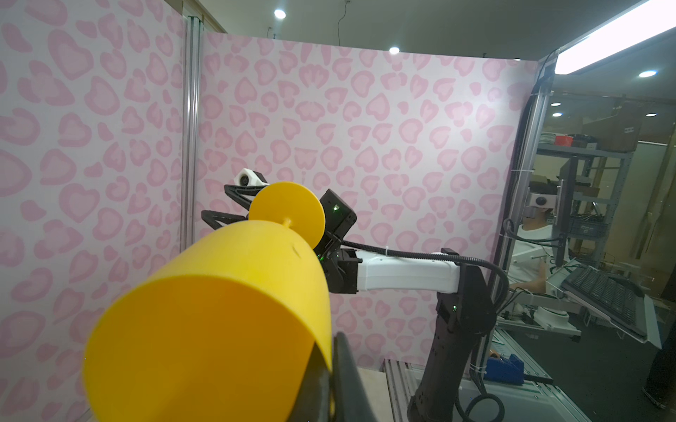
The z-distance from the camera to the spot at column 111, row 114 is 21 in.
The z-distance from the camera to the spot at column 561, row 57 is 22 in.
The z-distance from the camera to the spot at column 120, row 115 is 22 in.
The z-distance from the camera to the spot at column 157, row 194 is 27 in.
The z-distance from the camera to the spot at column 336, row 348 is 3 in.
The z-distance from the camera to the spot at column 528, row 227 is 28 in.
